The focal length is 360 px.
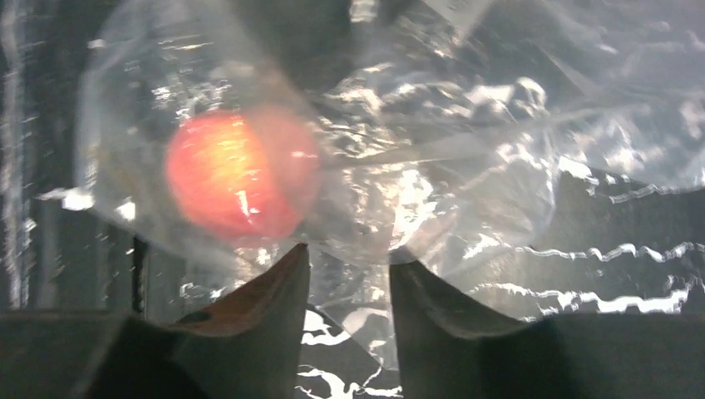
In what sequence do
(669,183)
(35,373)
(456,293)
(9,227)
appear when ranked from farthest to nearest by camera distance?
(669,183)
(9,227)
(456,293)
(35,373)

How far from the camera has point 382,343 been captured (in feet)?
0.75

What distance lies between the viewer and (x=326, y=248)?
0.22 meters

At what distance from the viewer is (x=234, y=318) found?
0.07 meters

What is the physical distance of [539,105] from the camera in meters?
0.23

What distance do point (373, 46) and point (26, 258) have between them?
0.24 m

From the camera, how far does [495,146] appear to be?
22.4 centimetres

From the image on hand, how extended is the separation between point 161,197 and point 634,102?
0.30 m

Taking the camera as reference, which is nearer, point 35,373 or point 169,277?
point 35,373

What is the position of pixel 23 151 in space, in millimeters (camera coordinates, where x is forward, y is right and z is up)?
(206, -190, 30)

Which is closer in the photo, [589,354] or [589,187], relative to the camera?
[589,354]

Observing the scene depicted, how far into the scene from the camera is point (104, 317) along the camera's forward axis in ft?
0.12

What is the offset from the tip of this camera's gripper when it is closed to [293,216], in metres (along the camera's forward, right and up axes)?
(0.064, -0.033, 0.011)

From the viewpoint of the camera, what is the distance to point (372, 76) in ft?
0.71

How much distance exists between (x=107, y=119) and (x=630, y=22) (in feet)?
1.07

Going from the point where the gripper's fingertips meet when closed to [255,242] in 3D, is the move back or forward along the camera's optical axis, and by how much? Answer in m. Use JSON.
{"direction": "forward", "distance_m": 0.067}

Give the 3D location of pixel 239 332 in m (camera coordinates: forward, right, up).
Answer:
(0.067, -0.021, -0.024)

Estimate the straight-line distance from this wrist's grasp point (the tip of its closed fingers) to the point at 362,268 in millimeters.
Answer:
77

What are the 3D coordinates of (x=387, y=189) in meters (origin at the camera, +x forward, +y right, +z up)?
(0.220, 0.021, 0.009)

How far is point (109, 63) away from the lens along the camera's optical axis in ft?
0.68

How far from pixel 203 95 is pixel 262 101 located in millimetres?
35

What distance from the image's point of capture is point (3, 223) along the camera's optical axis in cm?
20.6

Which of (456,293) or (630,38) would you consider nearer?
(456,293)

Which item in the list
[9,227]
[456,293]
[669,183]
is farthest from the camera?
[669,183]

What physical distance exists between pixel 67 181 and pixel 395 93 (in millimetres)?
201

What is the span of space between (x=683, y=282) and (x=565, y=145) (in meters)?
0.13

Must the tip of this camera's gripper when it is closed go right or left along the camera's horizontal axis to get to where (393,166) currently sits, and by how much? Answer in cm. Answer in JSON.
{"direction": "right", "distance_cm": 2.7}
